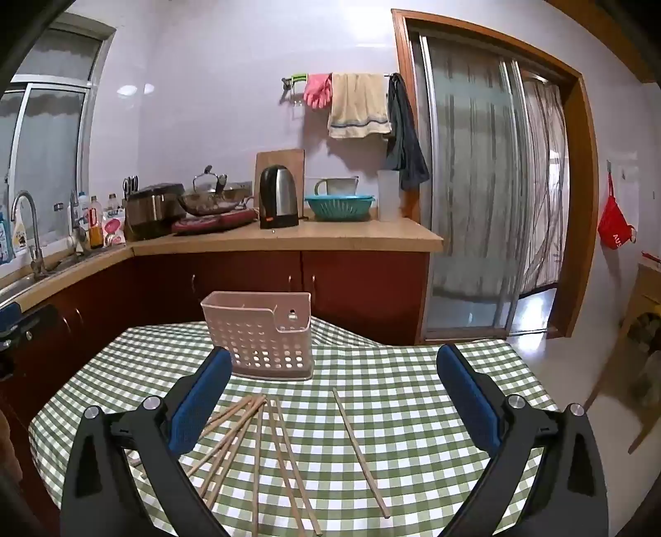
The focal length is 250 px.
nearer the camera? the surface at column 314, row 138 or the surface at column 518, row 323
A) the surface at column 314, row 138 B) the surface at column 518, row 323
A)
What's the depth of the surface at column 429, row 112 in this frame?
A) 81.3 inches B) 43.1 inches
B)
Using depth, how far is the surface at column 457, row 179 from the surface at column 314, row 138?
A) 35.5 inches B) 164.3 inches C) 76.4 inches
A)
How far away from the viewer does the surface at column 337, row 283 sit?
A) 15.0 inches B) 30.0 inches
B)
When you look at this picture and think about how far things are from the camera, which would you say is nearer, the surface at column 457, row 179 or the surface at column 343, row 196?
A) the surface at column 343, row 196 B) the surface at column 457, row 179
A)
I want to know how far the surface at column 322, row 483 is from the camera.
A) 9.3 inches B) 19.3 inches
A)
